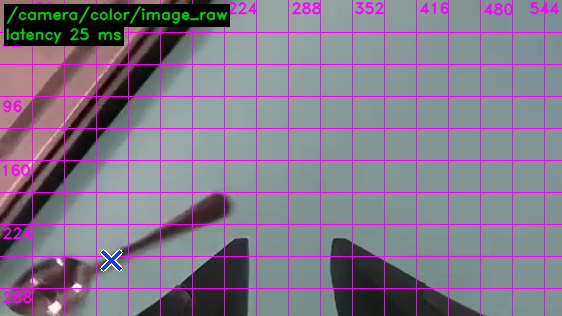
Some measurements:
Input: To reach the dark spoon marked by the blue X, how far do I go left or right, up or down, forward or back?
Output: left 11.3cm, then down 8.1cm, then forward 13.1cm
